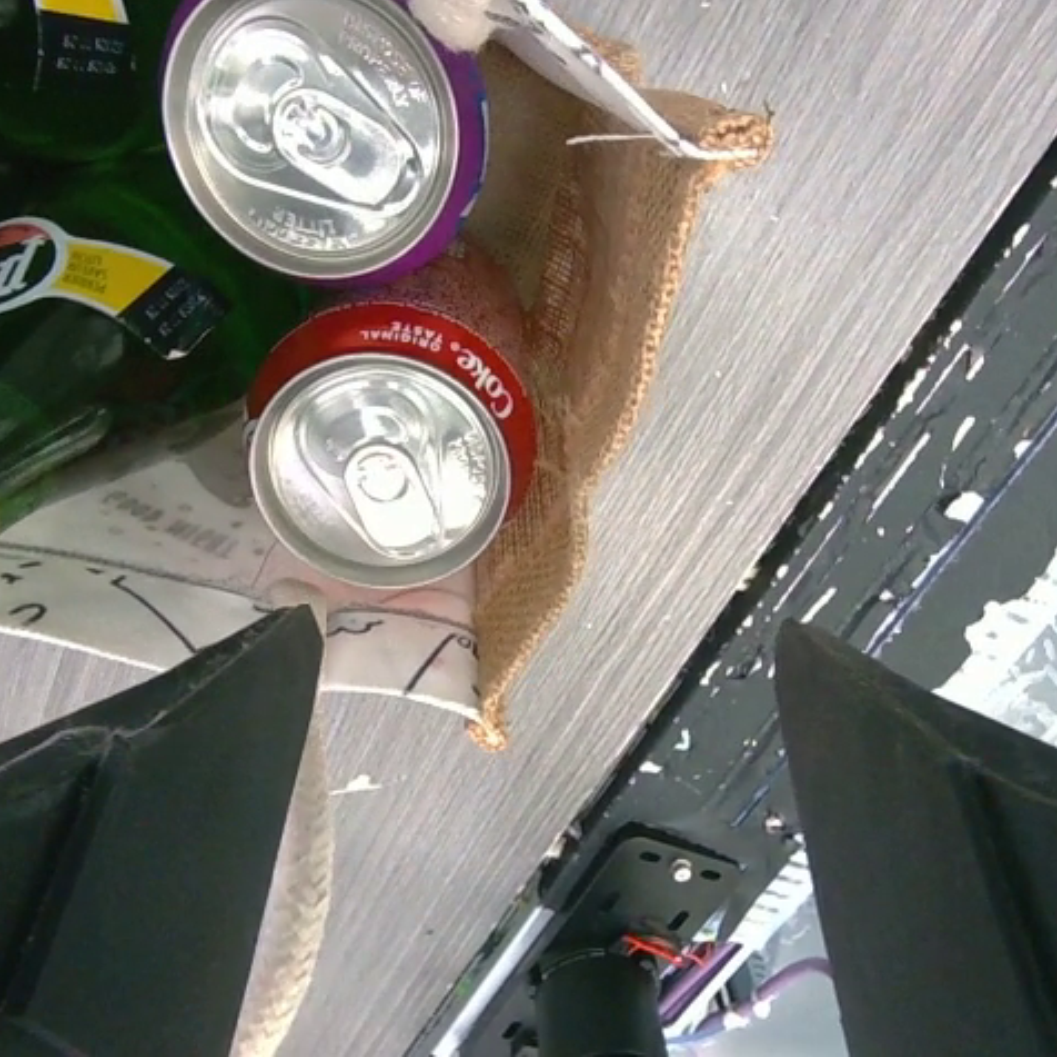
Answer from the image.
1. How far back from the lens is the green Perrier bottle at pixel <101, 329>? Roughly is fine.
Approximately 154 mm.
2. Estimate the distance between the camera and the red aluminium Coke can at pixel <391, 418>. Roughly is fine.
I'd say 175 mm.
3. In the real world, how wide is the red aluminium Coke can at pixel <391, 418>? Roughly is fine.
Best guess: 62 mm.
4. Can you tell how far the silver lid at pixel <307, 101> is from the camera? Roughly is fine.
Its depth is about 158 mm.
